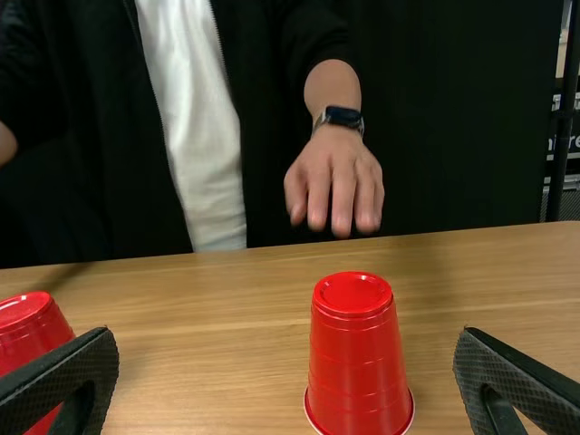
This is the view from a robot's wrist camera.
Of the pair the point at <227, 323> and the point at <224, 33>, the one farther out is the point at <224, 33>.
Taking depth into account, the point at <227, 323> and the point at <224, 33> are 44.5 cm apart.
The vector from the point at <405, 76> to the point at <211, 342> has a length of 63.5 cm.
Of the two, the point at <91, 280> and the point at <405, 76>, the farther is the point at <405, 76>.
